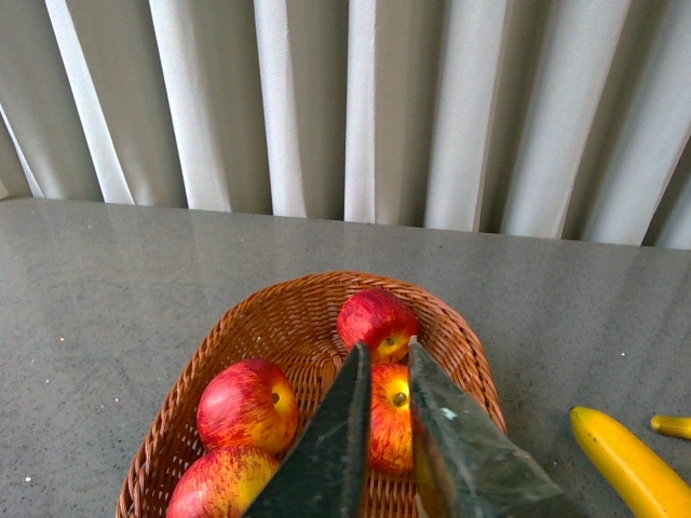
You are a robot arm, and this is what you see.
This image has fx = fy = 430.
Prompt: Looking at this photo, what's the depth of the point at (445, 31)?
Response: 55.7 centimeters

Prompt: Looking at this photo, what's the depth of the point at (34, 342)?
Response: 45.7 centimeters

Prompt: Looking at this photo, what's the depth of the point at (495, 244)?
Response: 65.3 centimeters

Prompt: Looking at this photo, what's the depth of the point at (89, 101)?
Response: 63.5 centimeters

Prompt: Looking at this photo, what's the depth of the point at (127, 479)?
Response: 25.4 centimeters

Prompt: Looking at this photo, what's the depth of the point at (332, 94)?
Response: 62.1 centimeters

